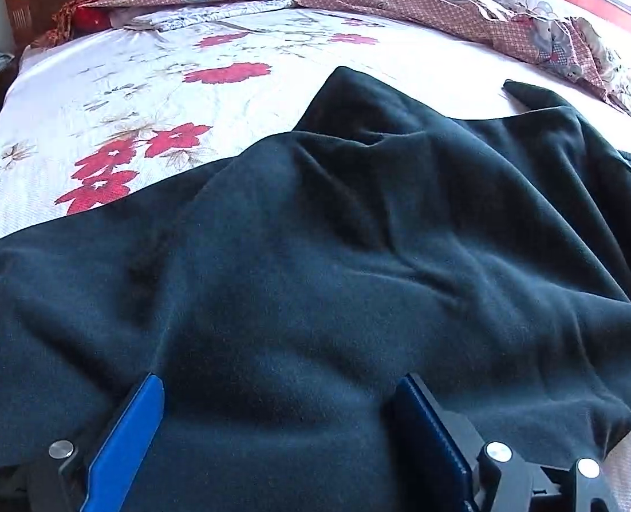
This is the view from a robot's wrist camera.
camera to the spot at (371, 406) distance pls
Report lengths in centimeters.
Roughly 10.3 cm.

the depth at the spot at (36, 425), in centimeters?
7.8 cm, roughly.

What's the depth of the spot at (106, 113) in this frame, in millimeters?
About 291 mm from the camera.

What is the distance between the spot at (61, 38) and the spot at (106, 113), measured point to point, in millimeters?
1014 mm or so.

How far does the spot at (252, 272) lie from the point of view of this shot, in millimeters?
Estimated at 131 mm.

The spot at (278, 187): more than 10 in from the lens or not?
no

